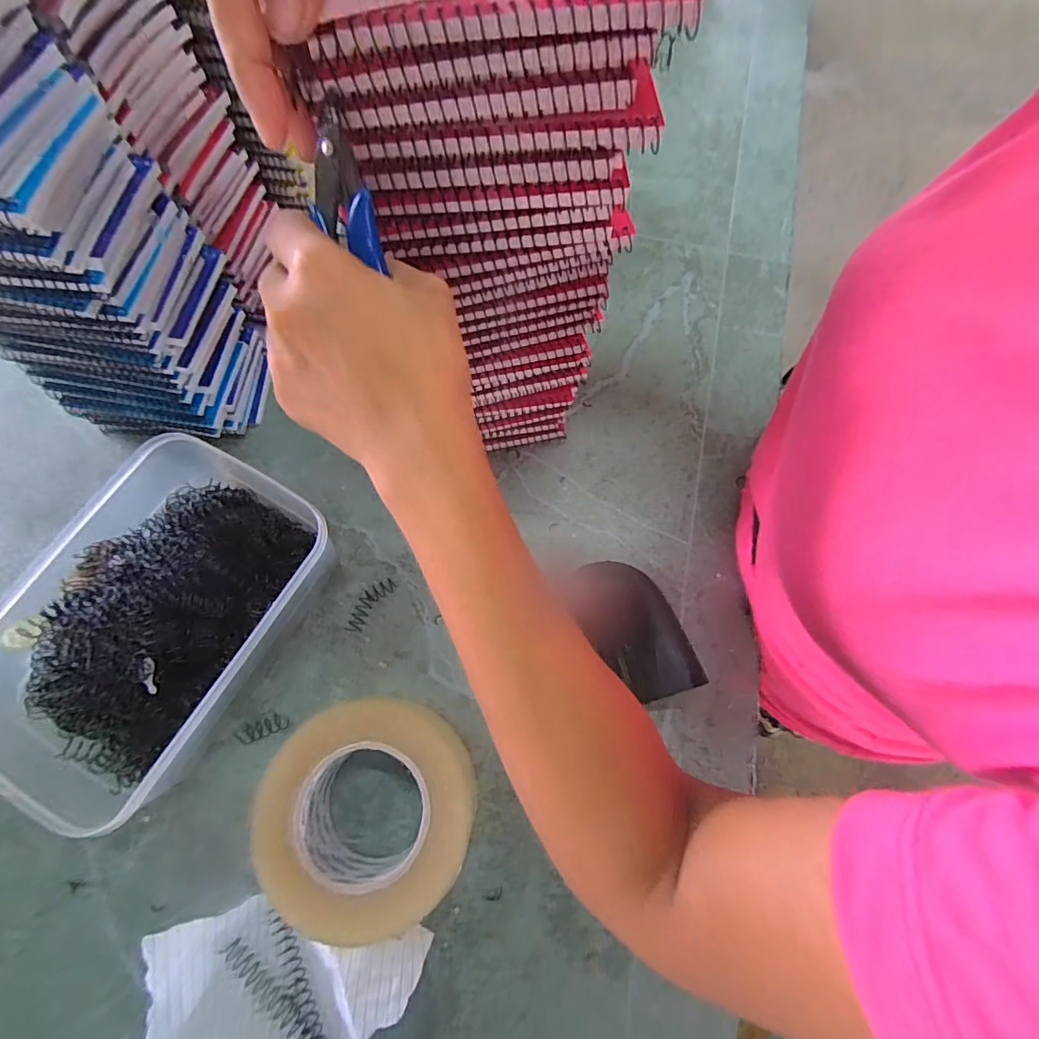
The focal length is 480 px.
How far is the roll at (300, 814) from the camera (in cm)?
31.7
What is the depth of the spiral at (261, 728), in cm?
35.0
